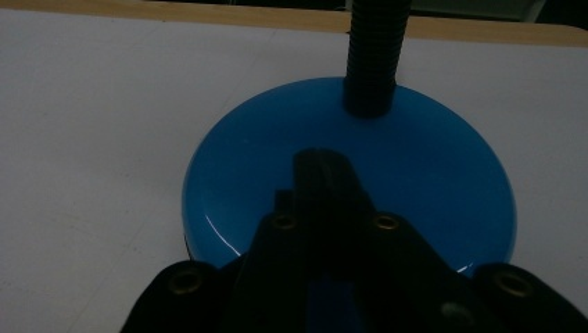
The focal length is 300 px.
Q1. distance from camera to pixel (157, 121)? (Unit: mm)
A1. 197 millimetres

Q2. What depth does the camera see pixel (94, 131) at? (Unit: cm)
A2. 19.3 centimetres

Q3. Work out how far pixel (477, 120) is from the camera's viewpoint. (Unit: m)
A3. 0.182 metres

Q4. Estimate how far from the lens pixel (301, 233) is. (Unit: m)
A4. 0.066 metres

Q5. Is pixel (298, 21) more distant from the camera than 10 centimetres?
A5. Yes

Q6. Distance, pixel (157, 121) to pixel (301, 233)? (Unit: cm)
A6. 16.5 centimetres

